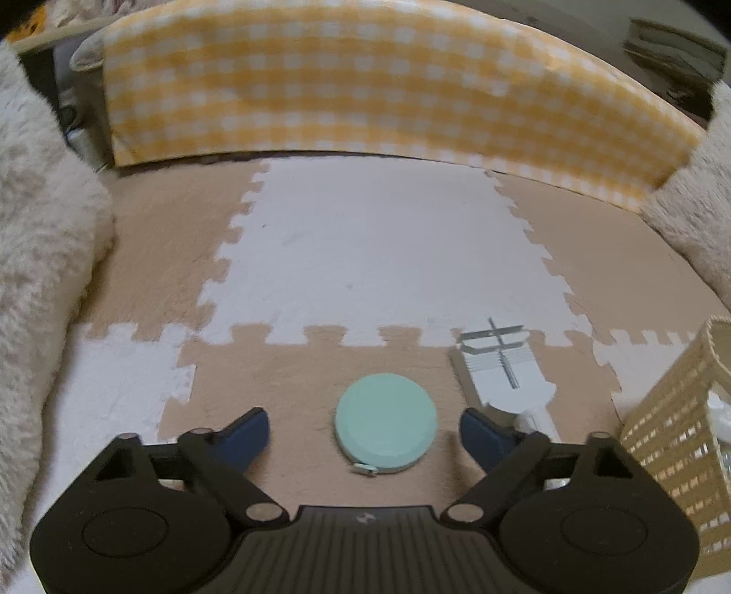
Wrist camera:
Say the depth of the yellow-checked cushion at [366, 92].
32 centimetres.
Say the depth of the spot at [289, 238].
27 centimetres.
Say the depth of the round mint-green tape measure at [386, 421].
16 centimetres.
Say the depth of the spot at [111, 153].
39 centimetres.
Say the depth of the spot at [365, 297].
23 centimetres.
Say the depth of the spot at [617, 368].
21 centimetres.
